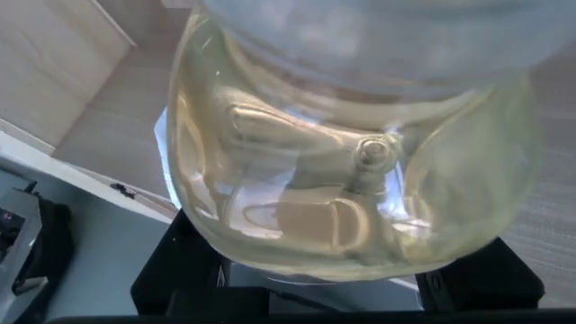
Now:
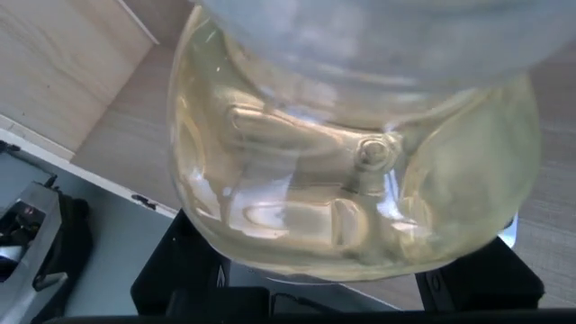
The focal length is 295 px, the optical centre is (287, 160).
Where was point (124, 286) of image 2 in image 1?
[107, 288]
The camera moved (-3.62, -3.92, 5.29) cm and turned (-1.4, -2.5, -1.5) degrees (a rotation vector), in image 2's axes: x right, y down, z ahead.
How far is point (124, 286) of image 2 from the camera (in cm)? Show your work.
In image 1: (107, 288)
Lens distortion: small
Without the rotation = (107, 288) rotated by (1.4, 2.5, 1.5) degrees = (123, 272)
Shift in y = 272 - 286 = -14 px
Pixels from centre = 272 - 160 = 112 px
Depth = (focal length * move down - pixels from centre * move ahead) / shift = (295 * (-3.92) - 112 * 5.29) / (-14) = (-1156.4 - 592.48) / (-14) = -1748.88 / (-14) = 124.9 cm
